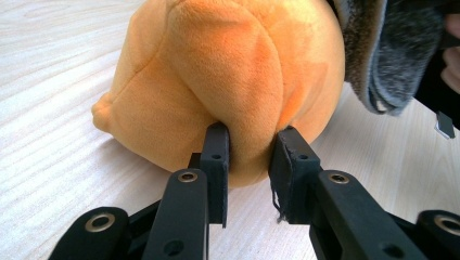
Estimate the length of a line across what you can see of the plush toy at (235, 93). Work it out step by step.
True span ≈ 11.9 cm
Edges: (104, 93), (339, 93)
Span in pixels = 339 - 104 = 235 px
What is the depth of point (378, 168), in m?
0.223
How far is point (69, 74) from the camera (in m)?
0.167
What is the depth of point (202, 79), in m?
0.083
